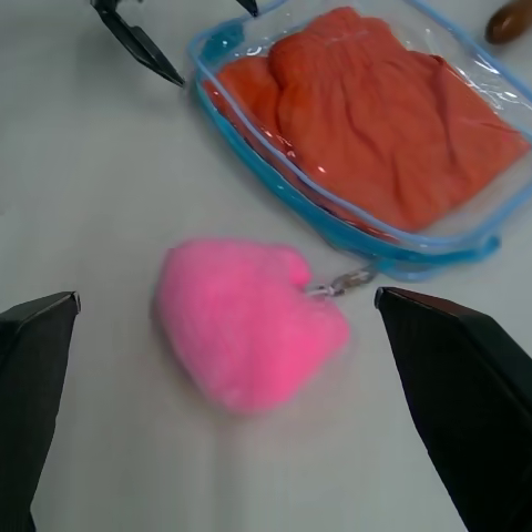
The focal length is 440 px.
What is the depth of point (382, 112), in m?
0.316
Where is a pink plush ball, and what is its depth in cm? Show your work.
Position in the image: (246, 331)
Endpoints: (195, 240), (296, 389)
Span in pixels = √((296 - 195)² + (389 - 240)²) = 180 px
Actual span ≈ 9.2 cm
Distance = focal length · actual span / span in pixels = 440 · 9.2 / 180 = 22.5 cm
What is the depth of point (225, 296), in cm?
21.2
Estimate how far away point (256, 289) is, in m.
0.216
